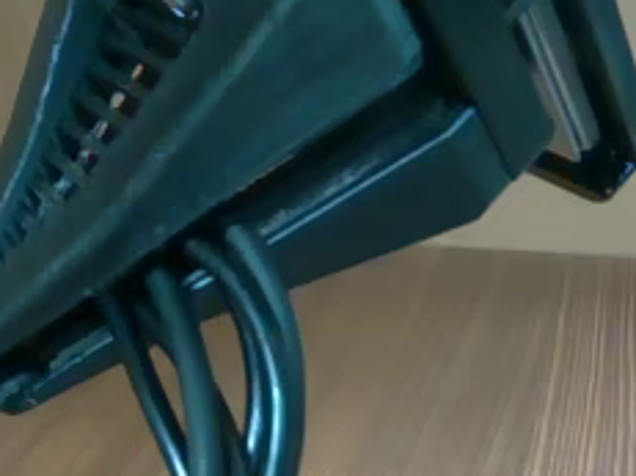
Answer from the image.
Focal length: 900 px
How far off is the point at (574, 328) from whoever took this picture?
A: 2574 millimetres
B: 1409 millimetres
C: 772 millimetres
C
How far off is the point at (271, 430) from whoever took this picture?
A: 55 millimetres
B: 15 millimetres
C: 29 millimetres
D: 105 millimetres
D
How far off is the point at (119, 389) from whoever took this picture?
A: 766 millimetres
B: 1161 millimetres
A
How far off is the point at (634, 138) from whoever took this picture?
A: 226 millimetres
B: 571 millimetres
C: 142 millimetres
D: 359 millimetres
C
How far off is the point at (183, 174) from whoever took this picture?
A: 212 millimetres
B: 109 millimetres
B
